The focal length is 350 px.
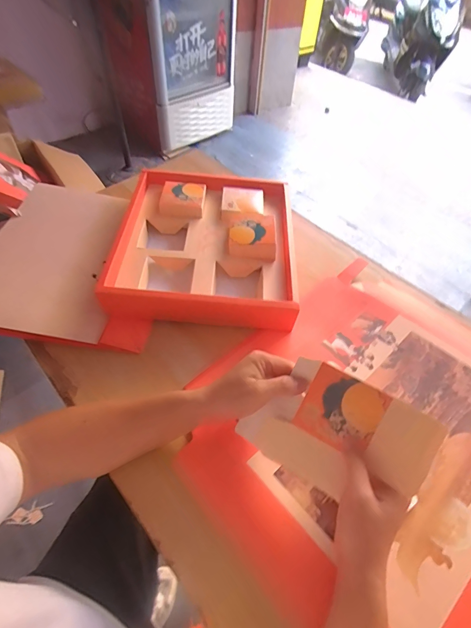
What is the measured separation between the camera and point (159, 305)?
0.571 meters

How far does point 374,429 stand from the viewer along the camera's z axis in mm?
392

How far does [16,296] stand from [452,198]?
8.740 ft

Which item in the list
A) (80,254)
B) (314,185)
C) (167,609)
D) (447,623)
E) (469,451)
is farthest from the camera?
(314,185)

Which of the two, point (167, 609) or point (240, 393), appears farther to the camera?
point (167, 609)

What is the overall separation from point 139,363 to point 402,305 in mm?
478

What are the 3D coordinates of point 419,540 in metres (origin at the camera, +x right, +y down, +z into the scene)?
(0.217, 0.266, 0.412)

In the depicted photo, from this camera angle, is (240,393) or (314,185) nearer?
(240,393)

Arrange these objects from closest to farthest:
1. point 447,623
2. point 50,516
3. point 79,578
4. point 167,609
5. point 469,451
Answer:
point 447,623 < point 469,451 < point 79,578 < point 167,609 < point 50,516

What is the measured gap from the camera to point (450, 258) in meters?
1.954

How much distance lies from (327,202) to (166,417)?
2.047 m

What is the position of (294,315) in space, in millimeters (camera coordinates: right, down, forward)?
(95, 2, 571)

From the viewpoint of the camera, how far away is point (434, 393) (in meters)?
0.521

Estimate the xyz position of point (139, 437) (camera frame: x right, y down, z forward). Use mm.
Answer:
(-118, 152, 431)

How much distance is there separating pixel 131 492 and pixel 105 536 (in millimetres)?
264

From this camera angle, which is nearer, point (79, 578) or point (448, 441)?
point (448, 441)

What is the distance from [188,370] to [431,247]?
1920 millimetres

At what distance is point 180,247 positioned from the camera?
68.1cm

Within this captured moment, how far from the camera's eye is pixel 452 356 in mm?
557

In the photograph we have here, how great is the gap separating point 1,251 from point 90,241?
0.160 m

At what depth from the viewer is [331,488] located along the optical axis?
1.444ft

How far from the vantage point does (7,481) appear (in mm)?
368

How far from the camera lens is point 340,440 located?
1.317ft
